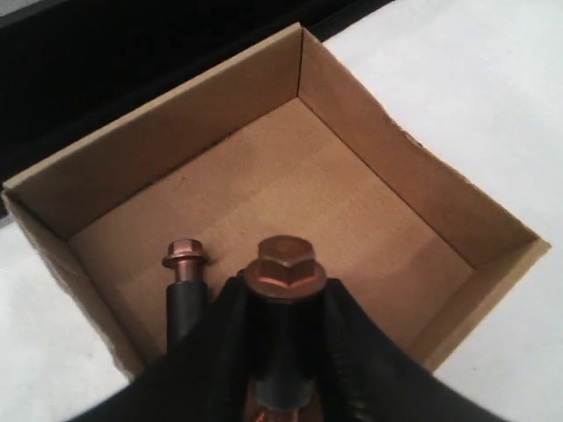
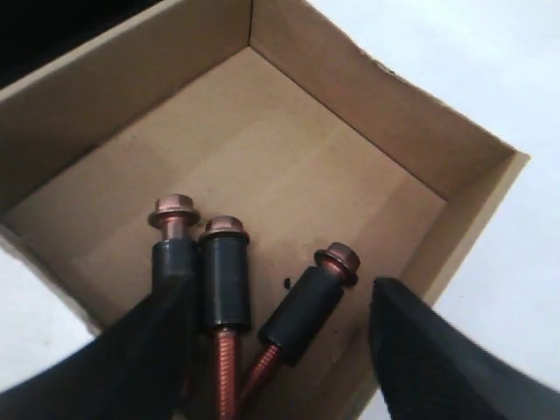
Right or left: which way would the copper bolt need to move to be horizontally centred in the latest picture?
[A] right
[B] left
A
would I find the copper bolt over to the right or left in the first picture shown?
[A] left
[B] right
A
